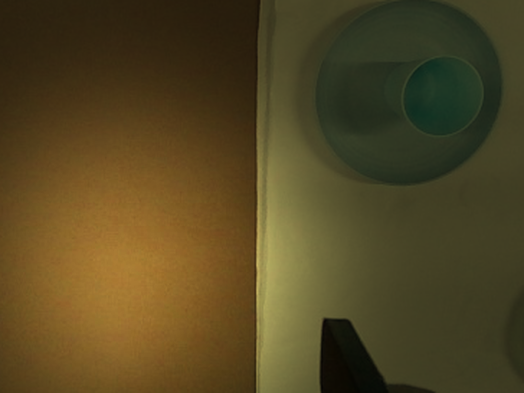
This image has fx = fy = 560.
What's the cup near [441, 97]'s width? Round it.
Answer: Approx. 9 centimeters
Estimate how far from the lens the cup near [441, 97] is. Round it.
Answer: Approx. 56 centimeters
